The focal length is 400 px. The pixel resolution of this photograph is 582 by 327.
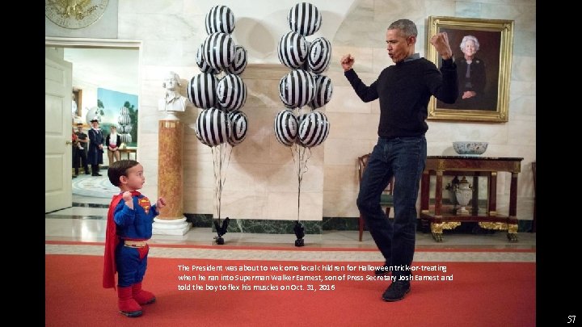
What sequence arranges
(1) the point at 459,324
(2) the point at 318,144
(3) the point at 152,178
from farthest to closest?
(3) the point at 152,178 → (2) the point at 318,144 → (1) the point at 459,324

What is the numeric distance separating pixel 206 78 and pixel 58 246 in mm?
1810

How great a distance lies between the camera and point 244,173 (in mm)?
4082

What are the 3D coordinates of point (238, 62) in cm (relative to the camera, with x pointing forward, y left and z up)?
(347, 46, 89)

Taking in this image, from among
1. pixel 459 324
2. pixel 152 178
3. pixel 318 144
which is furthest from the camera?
pixel 152 178

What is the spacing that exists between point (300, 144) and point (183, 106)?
1.29m

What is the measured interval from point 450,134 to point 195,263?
10.7 feet

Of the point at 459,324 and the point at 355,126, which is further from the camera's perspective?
the point at 355,126

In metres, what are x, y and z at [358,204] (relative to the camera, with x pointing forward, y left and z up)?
(2.36, -0.40, -0.25)

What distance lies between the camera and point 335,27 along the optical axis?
398cm

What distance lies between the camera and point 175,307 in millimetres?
1966

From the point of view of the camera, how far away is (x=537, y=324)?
53.7 inches

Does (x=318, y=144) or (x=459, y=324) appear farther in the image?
(x=318, y=144)

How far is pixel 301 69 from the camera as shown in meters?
3.42

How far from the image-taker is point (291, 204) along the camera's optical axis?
4.08 metres

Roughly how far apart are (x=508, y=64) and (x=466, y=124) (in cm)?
84

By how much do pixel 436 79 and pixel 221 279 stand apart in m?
1.69

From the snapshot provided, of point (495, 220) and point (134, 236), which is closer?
point (134, 236)

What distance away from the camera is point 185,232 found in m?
3.99

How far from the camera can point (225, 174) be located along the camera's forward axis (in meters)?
4.09

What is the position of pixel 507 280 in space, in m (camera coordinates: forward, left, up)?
(2.54, -1.38, -0.75)

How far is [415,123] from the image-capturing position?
2.15 metres

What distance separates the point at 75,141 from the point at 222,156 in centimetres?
758
